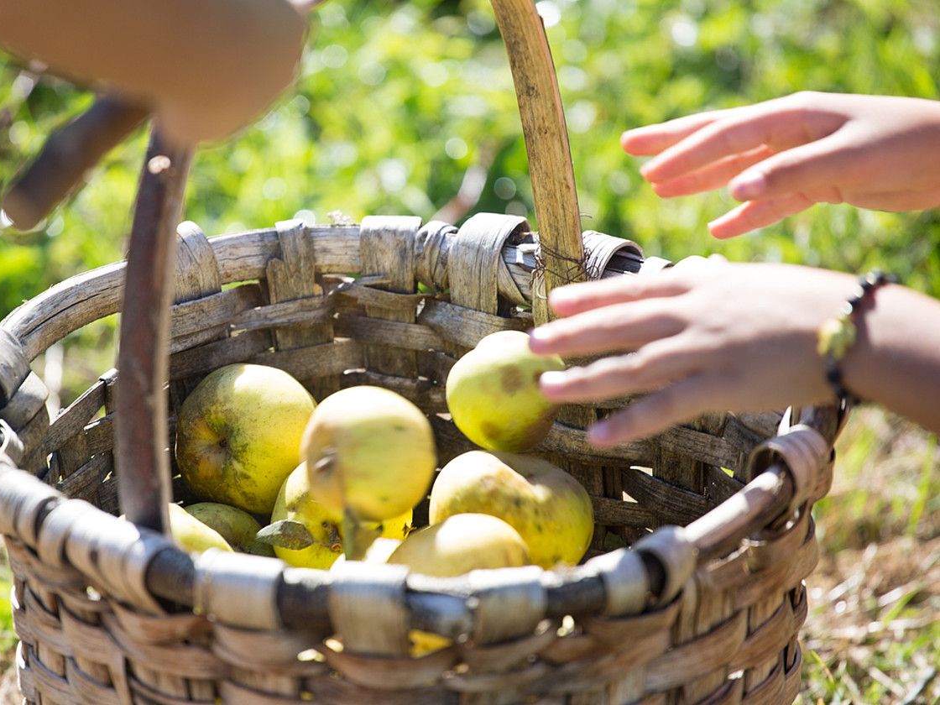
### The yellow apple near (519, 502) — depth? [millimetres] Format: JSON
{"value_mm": 791}

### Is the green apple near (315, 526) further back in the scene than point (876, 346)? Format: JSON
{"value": true}

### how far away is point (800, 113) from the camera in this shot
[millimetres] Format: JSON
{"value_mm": 829}

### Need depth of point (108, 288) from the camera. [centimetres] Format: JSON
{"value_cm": 88.1}

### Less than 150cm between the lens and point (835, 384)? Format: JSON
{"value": true}

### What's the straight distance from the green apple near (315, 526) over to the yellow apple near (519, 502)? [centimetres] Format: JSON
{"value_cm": 11.0}

